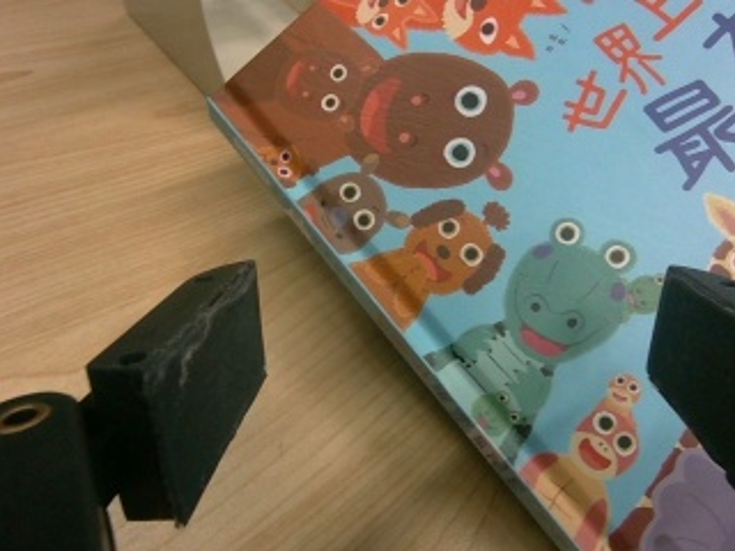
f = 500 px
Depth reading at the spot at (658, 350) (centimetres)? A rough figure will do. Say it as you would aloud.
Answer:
Nine centimetres.
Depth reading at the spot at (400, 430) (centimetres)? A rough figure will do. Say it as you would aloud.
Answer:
Sixteen centimetres.
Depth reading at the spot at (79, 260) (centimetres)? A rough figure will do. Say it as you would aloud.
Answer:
Eighteen centimetres.
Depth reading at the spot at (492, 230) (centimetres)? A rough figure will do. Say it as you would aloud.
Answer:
Fourteen centimetres.
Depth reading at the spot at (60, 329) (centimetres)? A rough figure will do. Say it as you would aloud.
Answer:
Seventeen centimetres.
